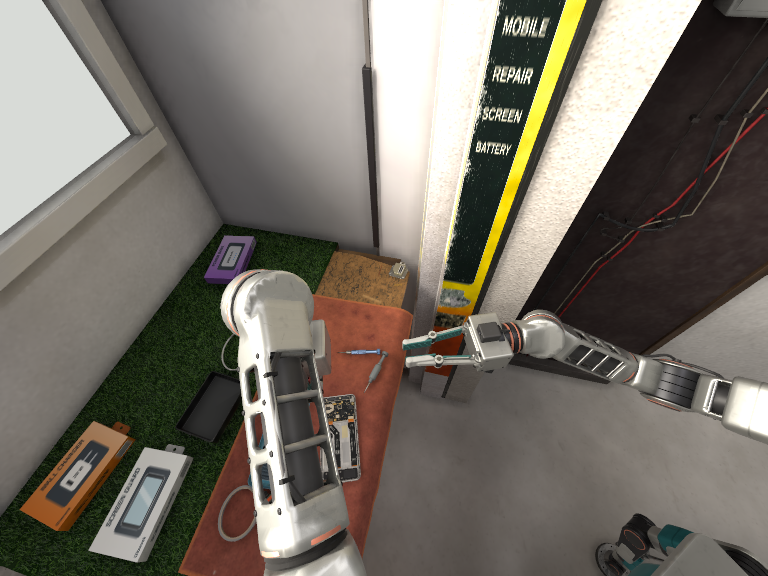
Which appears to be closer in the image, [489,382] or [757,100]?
[757,100]

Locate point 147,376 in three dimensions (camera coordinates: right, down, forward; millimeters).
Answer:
(-509, 191, 711)

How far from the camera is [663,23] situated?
13.96 inches

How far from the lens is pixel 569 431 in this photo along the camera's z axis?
4.340 ft

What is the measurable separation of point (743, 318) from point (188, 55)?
1587 mm

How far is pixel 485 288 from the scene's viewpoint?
2.506 feet

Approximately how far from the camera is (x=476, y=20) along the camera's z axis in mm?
421

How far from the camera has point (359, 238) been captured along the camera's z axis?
35.53 inches

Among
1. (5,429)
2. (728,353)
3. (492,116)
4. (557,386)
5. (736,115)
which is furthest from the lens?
(557,386)

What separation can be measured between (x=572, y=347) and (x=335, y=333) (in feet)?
1.62

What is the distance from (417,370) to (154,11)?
1243 mm

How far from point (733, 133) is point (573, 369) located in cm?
102.3

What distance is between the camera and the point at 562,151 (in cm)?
48.5

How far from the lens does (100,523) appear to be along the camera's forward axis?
556 millimetres

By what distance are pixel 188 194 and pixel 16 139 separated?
352mm

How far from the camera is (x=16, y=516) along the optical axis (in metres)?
0.57

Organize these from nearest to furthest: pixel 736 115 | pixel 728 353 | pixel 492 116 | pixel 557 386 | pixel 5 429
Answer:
pixel 492 116 < pixel 5 429 < pixel 736 115 < pixel 728 353 < pixel 557 386

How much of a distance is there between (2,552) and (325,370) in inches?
24.88

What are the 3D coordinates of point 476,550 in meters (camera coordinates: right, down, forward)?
(0.311, 0.882, 1.108)

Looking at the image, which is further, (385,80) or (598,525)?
(598,525)

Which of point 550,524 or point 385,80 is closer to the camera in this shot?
point 385,80

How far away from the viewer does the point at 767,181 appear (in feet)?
2.24

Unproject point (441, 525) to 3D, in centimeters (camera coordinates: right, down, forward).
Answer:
(20.0, 82.8, 115.0)
